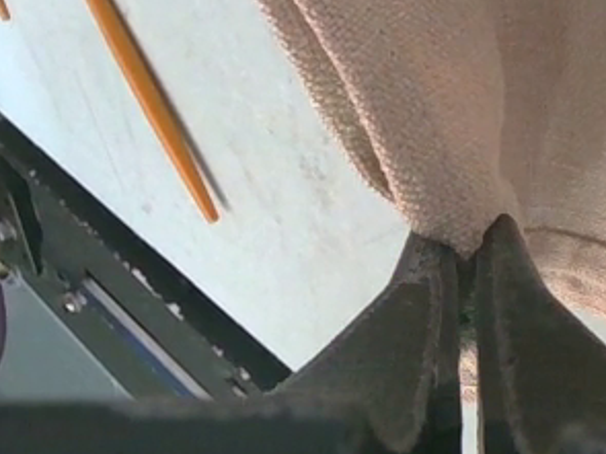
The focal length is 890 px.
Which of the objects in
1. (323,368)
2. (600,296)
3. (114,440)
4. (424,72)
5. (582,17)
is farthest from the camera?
(600,296)

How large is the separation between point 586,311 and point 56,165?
0.34 metres

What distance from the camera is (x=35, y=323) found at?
62.1 cm

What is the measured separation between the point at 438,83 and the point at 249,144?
0.524 feet

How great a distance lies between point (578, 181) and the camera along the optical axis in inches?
6.70

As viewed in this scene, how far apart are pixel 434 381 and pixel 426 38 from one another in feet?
0.20

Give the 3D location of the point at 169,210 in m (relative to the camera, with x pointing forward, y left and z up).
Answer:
(0.364, 0.050, 0.007)

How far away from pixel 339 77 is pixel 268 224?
173 mm

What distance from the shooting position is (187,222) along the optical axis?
1.165ft

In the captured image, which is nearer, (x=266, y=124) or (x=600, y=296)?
(x=600, y=296)

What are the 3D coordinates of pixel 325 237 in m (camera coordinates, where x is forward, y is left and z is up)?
(0.273, -0.008, -0.003)

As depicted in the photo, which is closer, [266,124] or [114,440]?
[114,440]

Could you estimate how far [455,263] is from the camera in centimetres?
11.8

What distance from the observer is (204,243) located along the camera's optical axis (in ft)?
1.16

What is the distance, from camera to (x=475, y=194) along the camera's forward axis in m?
0.13

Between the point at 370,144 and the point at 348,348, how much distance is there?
0.05 m

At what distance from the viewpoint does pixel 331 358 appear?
8.9 cm

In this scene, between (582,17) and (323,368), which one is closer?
(323,368)

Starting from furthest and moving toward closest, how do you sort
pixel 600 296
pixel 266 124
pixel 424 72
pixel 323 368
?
1. pixel 266 124
2. pixel 600 296
3. pixel 424 72
4. pixel 323 368

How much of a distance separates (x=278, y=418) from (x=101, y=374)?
1.766 ft

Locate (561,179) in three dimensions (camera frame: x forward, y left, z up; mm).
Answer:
(173, -52, 9)

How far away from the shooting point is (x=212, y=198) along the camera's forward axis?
0.33 metres

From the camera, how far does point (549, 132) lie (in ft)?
0.55
